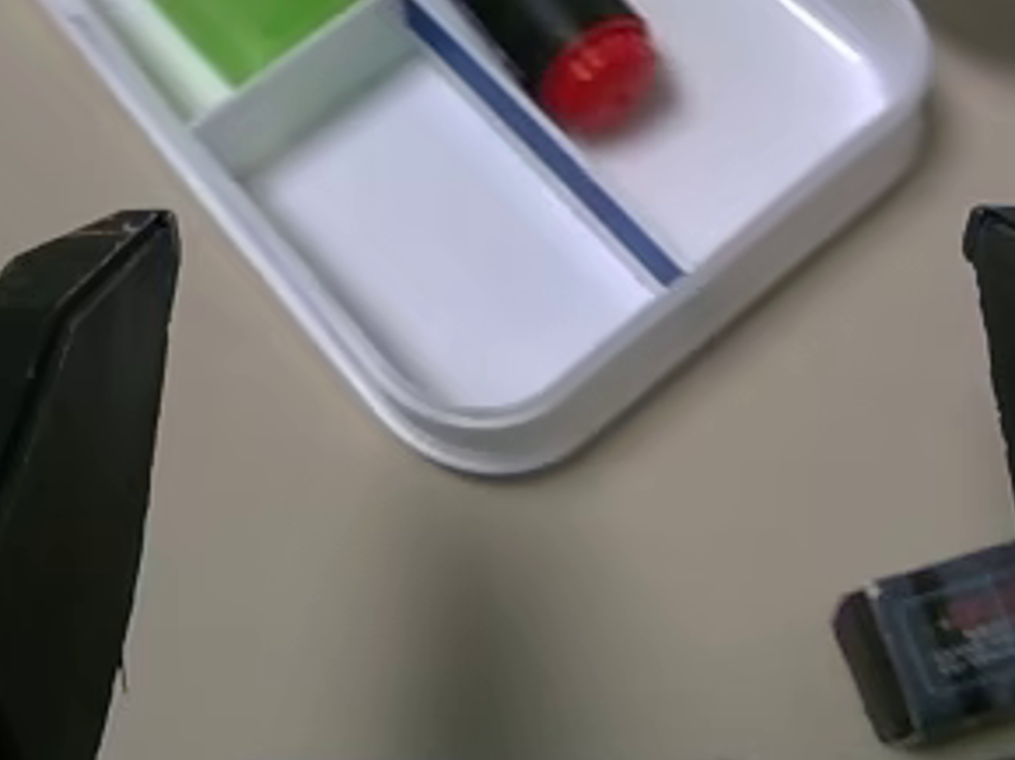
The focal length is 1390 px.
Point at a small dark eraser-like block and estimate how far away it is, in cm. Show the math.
Position in the image: (950, 646)
Endpoints: (929, 570), (973, 725)
Span in pixels = √((973 - 929)² + (725 - 570)²) = 161 px
True span ≈ 1.6 cm
Distance from the camera = focal length × true span / span in pixels = 1390 × 1.6 / 161 = 13.8 cm
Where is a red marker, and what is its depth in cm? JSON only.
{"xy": [568, 33], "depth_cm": 18.0}
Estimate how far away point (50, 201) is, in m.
0.20
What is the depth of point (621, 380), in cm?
16.7
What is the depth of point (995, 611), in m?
0.14
